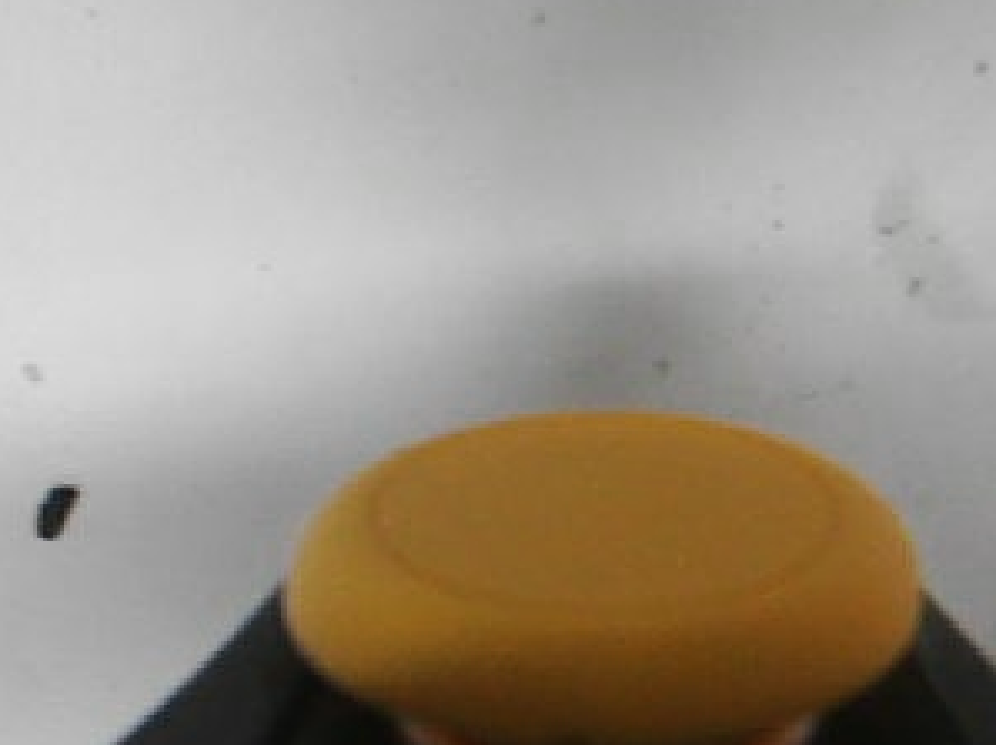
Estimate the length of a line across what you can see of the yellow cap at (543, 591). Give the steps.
True span ≈ 3.9 cm
Edge pixels: (289, 591), (920, 591)
Apparent span = 920 - 289 = 631 px
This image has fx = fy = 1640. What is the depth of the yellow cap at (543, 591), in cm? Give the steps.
Depth = focal length * true span / apparent span = 1640 * 3.9 / 631 = 10.1 cm
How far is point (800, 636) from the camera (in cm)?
9.6
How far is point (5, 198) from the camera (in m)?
0.154
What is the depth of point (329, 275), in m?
0.156
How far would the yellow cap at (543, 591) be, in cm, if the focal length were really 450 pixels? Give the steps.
Depth = focal length * true span / apparent span = 450 * 3.9 / 631 = 2.8 cm
